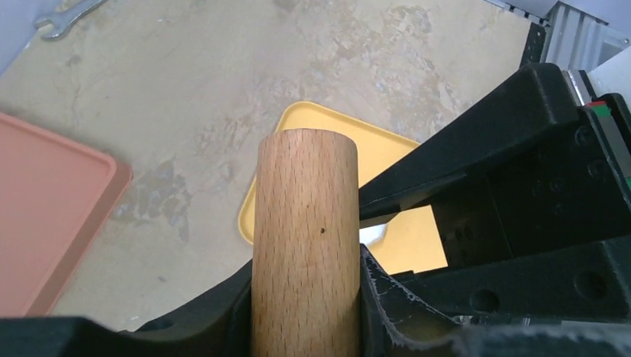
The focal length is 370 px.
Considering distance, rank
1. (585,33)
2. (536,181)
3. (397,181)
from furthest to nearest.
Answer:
(585,33), (397,181), (536,181)

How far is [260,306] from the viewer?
0.298ft

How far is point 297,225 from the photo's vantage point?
0.299ft

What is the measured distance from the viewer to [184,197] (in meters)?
0.505

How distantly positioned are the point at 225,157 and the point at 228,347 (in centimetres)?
46.6

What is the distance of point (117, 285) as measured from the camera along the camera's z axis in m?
0.468

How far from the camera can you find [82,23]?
1.875 feet

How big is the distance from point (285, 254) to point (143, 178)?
1.563ft

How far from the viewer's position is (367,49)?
59.4cm

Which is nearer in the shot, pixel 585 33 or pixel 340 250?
pixel 340 250

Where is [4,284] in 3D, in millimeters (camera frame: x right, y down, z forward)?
(-366, 125, 449)

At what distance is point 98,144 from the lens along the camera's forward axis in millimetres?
519

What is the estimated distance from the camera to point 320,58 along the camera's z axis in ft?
1.911

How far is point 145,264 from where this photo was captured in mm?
477

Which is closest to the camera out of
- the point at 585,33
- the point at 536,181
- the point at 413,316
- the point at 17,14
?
the point at 413,316

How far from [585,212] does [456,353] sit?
0.290 ft

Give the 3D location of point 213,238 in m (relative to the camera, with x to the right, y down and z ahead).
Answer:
(-0.134, 0.080, 0.492)

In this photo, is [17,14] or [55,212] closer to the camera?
[55,212]

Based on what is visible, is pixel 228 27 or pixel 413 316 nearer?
pixel 413 316

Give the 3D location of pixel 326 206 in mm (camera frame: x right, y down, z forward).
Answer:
(3, 7, 93)

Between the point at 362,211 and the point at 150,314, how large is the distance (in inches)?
16.34

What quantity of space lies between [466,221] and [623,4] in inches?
28.71

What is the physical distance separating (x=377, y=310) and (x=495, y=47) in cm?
65.9
